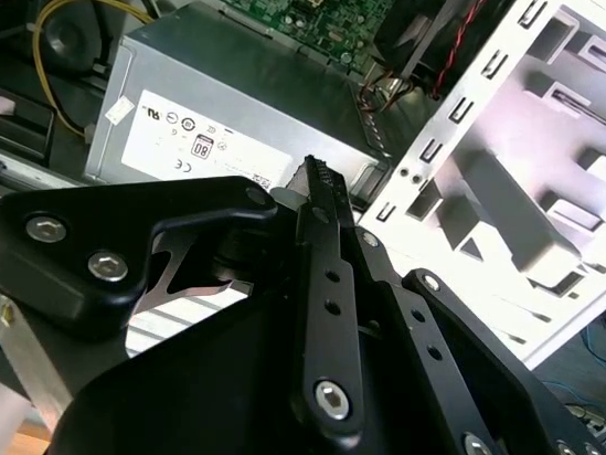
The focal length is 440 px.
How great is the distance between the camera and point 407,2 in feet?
0.799

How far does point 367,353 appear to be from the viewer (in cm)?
9.0

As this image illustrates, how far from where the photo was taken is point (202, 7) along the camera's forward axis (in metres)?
0.305

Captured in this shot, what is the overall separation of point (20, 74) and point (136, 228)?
28.8 centimetres

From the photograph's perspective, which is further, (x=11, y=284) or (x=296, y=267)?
(x=296, y=267)

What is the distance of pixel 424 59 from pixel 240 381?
16.8 cm

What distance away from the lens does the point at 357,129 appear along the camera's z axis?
240mm

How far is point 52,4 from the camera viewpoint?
268 mm

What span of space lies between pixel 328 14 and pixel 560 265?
226 millimetres

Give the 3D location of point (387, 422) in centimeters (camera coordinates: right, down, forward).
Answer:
(1.5, 3.3, 7.6)

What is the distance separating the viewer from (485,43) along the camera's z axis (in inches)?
6.86

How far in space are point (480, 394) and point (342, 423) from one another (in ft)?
0.160

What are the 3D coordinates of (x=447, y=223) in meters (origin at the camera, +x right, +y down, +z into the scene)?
(0.134, -0.004, 0.411)

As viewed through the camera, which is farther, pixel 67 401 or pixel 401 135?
pixel 401 135

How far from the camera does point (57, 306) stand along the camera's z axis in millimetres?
69

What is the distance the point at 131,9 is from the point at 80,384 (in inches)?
11.71

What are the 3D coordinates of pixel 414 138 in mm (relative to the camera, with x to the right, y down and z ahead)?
(51, -41, 202)

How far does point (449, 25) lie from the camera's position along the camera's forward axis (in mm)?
183

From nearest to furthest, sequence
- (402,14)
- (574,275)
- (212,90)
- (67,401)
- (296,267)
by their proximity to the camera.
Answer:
(67,401) → (296,267) → (212,90) → (402,14) → (574,275)

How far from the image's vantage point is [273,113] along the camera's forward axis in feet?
0.675

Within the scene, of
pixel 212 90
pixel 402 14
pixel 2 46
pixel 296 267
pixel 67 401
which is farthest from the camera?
pixel 2 46

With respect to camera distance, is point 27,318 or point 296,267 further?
point 296,267
